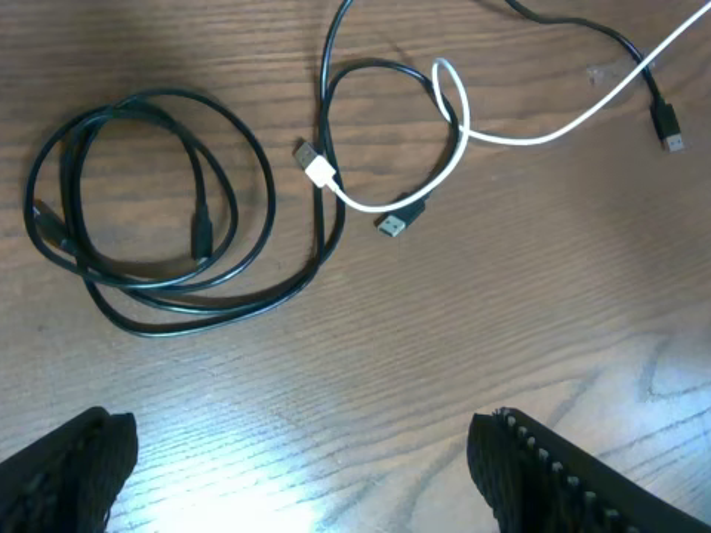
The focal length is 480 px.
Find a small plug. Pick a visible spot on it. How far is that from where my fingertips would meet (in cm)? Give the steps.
Where the fingertips would meet: pixel (301, 437), depth ≈ 9.5 cm
Small plug: pixel (662, 110), depth ≈ 40.1 cm
Ahead = object depth − fingertip depth = 40.1 − 9.5 = 30.6 cm
Right of the fingertips ≈ 30.1 cm
Down from the fingertips ≈ -16.6 cm
Distance = √(ahead² + right² + down²) = √(30.6² + 30.1² + (-16.6)²) = 46.0 cm
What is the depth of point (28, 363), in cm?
24.2
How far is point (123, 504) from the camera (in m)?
0.251
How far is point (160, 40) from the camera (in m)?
0.276
